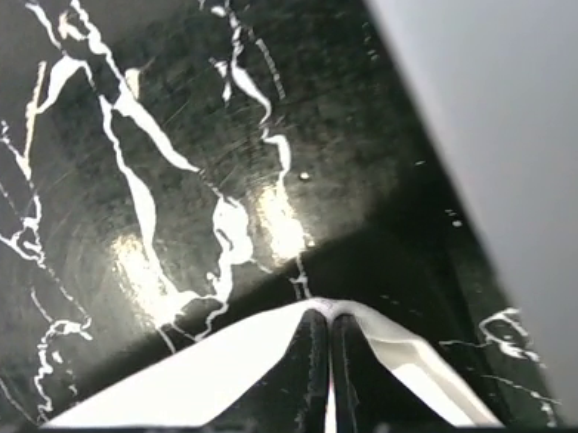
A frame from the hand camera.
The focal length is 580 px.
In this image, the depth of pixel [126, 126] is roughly 17.0cm.
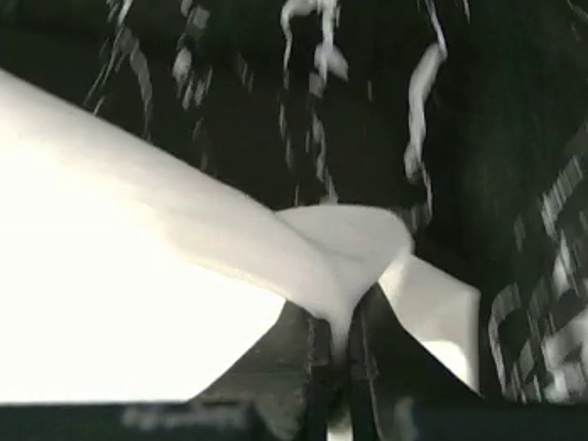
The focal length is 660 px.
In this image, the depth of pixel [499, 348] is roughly 27.2cm.
